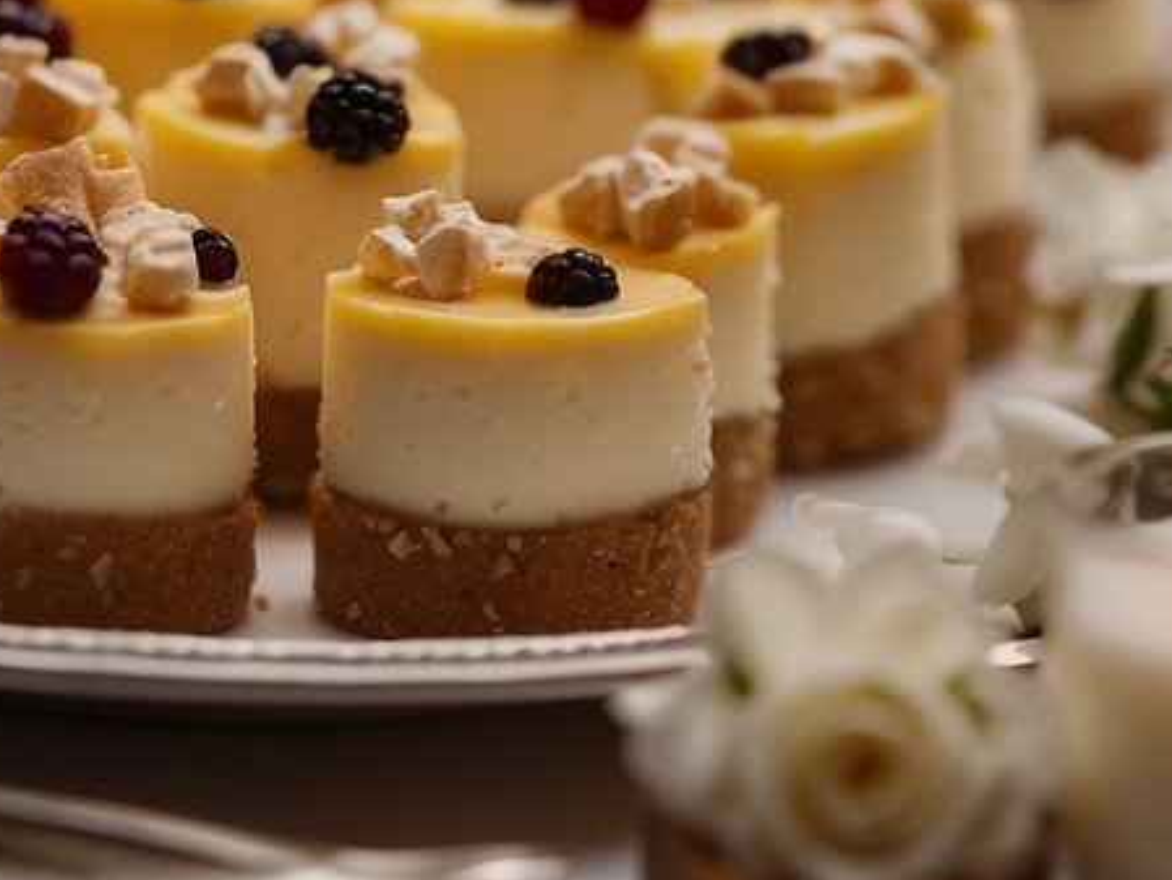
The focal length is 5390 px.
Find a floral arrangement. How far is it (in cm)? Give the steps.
Position in the image: (847, 724)
Edge pixels: (706, 609), (1021, 863)
Size in pixels = √((1021 - 706)² + (863 - 609)²) = 405 px
Physical size ≈ 5.2 cm
Depth = focal length × physical size / size in pixels = 5390 × 5.2 / 405 = 69.2 cm
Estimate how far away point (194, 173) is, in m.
0.926
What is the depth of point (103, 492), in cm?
83.2
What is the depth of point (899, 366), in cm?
97.9
